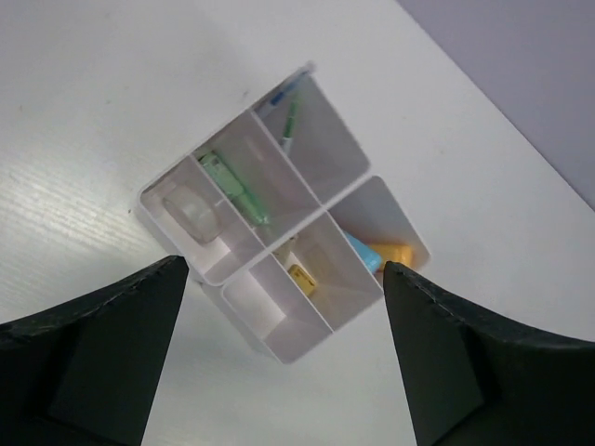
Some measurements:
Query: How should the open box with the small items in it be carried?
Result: Keep it level and hold it gently by its outer walls so that nothing tips out.
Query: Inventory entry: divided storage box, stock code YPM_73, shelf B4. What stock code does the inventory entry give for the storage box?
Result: The stock code given for the storage box is YPM_73.
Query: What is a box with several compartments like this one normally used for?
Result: It is normally used to store small items and keep them sorted.
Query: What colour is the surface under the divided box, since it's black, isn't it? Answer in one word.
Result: White
Query: Range to the translucent whitish divided plastic box near 335,139?
Result: That's 29.3 centimetres.
